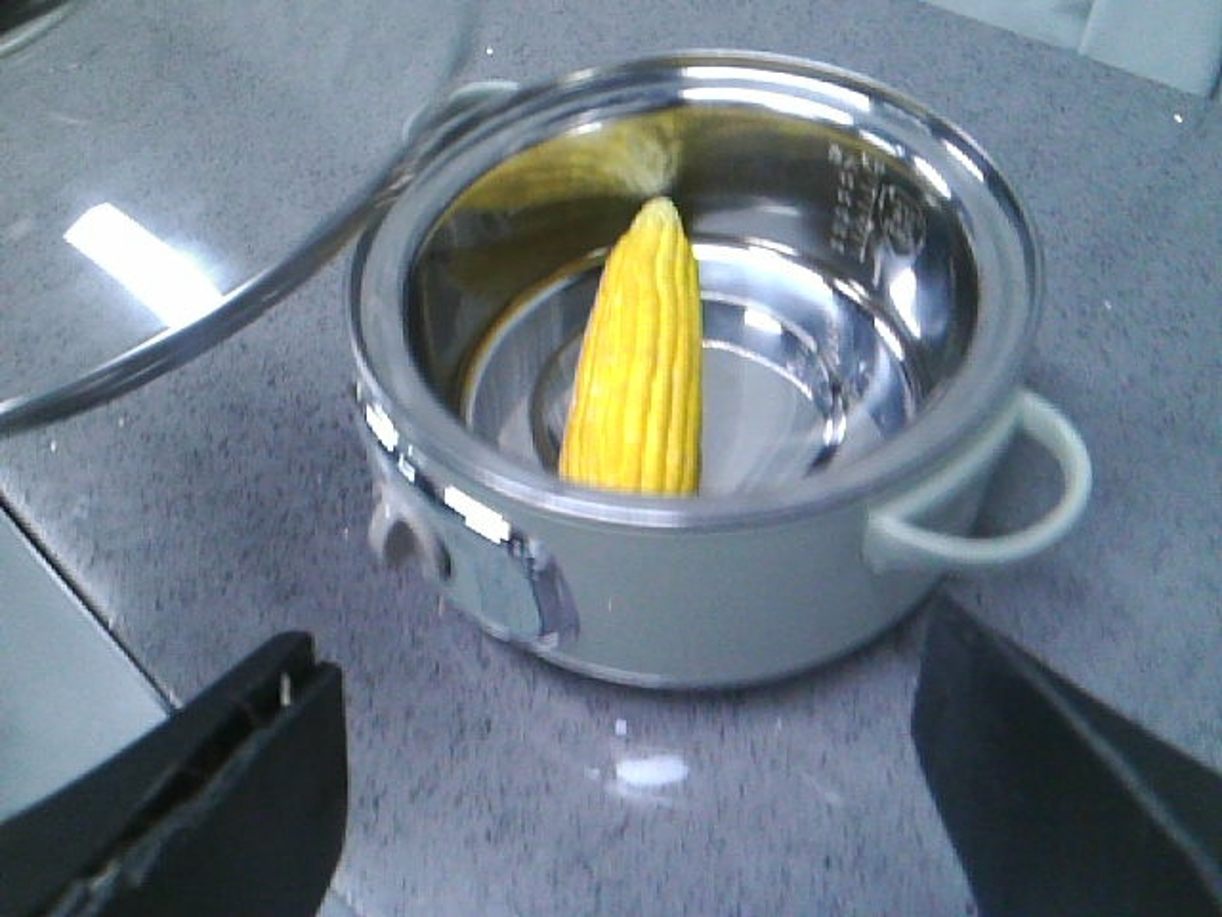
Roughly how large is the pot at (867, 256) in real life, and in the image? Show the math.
Physical span ≈ 22.1 cm
Edge pixels: (360, 426), (1037, 316)
Span in the image = √((1037 − 360)² + (426 − 316)²) = 686 px
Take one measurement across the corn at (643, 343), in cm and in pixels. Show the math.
Physical span ≈ 4.7 cm
Edge pixels: (585, 335), (700, 352)
Span in the image = √((700 − 585)² + (352 − 335)²) = 116 px
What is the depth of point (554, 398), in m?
0.414
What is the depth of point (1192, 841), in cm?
6.7
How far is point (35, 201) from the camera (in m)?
0.602
